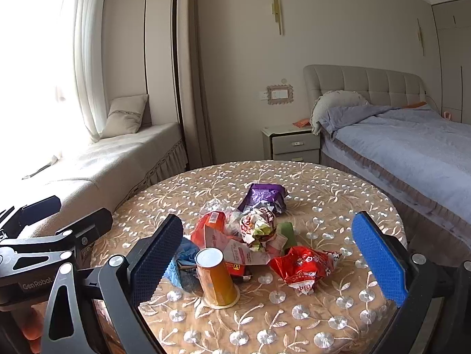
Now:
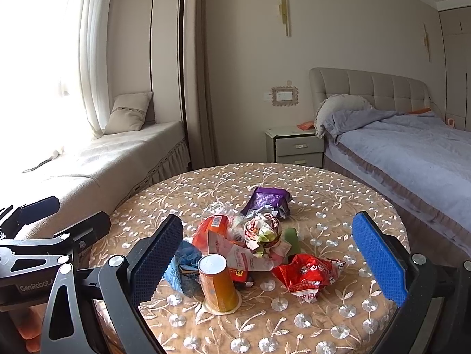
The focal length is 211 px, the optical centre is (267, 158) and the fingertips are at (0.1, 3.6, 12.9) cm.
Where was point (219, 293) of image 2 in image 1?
[217, 287]
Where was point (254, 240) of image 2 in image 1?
[250, 233]
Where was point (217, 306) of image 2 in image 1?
[216, 300]
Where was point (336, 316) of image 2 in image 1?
[333, 308]
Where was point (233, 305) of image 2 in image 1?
[231, 299]
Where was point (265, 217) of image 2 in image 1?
[261, 211]
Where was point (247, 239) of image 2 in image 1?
[243, 233]
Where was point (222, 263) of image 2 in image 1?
[219, 256]
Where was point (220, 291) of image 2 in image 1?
[218, 285]
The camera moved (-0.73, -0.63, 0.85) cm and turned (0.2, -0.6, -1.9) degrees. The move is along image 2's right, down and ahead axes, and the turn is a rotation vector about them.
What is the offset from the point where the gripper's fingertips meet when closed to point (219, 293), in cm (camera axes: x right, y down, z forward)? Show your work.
In image 1: (217, 287)
Lens distortion: too large to triangulate
Estimated depth ≈ 22.3 cm
Right of the camera ≈ -6.0 cm
Down from the camera ≈ 17.1 cm
From the fingertips = (right, down, depth) − fingertips = (-6.0, 17.1, 22.3) − (0.1, 3.6, 12.9) = (-6.1, 13.5, 9.4) cm
Between the fingers? no
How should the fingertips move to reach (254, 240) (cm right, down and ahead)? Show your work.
In image 1: (250, 233)
Lens distortion: small
Corrected for the turn = (250, 233) rotated by (-0.2, 0.6, 1.9) degrees = (250, 233)
Parallax in y = 233 − 240 = -7 px, too small to triangulate
Estimated depth ≈ 29.6 cm
Right of the camera ≈ -1.8 cm
Down from the camera ≈ 12.1 cm
From the fingertips = (right, down, depth) − fingertips = (-1.8, 12.1, 29.6) − (0.1, 3.6, 12.9) = (-1.9, 8.5, 16.7) cm
Between the fingers? no
